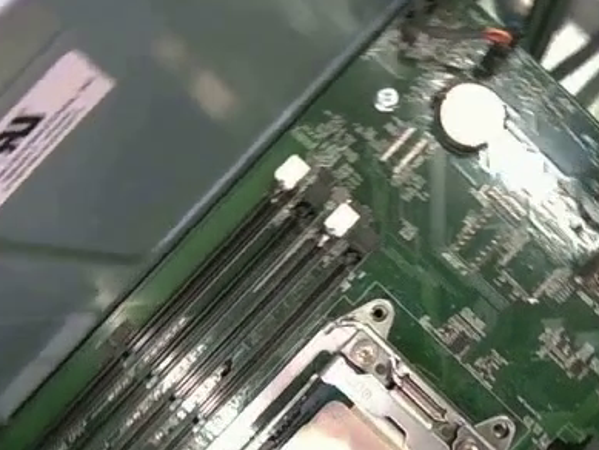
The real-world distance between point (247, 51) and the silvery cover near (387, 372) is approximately 11 centimetres.
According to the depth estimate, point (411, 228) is 20 centimetres from the camera.
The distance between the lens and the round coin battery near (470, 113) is 20 centimetres.
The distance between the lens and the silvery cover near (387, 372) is 19 centimetres.
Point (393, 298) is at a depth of 20 centimetres.
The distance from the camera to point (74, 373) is 20 centimetres.
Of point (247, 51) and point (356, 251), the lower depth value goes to point (247, 51).
